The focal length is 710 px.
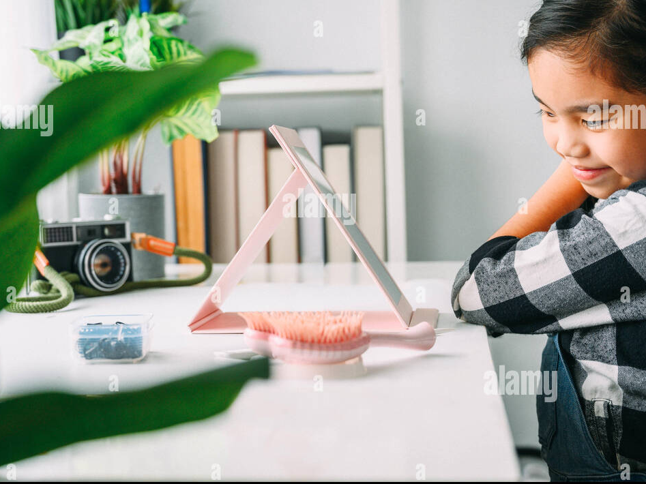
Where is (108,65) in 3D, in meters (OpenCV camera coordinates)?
(-0.31, -0.26, 1.04)

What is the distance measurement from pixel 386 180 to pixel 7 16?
2.54 feet

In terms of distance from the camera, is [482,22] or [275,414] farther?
[482,22]

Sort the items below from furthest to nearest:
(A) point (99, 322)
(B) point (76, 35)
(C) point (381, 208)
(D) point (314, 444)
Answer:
(C) point (381, 208), (B) point (76, 35), (A) point (99, 322), (D) point (314, 444)

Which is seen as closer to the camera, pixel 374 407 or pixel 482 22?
pixel 374 407

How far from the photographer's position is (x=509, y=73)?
4.98 ft

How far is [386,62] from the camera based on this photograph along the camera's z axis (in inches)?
51.2

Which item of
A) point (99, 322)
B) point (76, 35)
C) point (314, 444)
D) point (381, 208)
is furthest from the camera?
point (381, 208)

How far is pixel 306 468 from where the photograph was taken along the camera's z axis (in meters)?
0.40

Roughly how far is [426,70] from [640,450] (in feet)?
3.38

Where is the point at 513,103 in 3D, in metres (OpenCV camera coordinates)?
(0.41, -0.30, 1.52)

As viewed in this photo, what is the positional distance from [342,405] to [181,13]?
1.24m

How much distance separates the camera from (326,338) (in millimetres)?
595

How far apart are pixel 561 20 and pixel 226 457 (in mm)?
585

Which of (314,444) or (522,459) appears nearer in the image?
(314,444)

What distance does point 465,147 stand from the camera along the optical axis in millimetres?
1548

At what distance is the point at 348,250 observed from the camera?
139 cm

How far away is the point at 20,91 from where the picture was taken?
4.35ft

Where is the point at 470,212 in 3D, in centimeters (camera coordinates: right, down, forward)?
(32, -7, 156)

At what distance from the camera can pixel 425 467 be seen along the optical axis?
399 mm

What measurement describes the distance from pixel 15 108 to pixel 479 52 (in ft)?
3.10

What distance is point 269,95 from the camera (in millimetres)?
1397

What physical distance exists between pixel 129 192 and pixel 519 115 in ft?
2.79
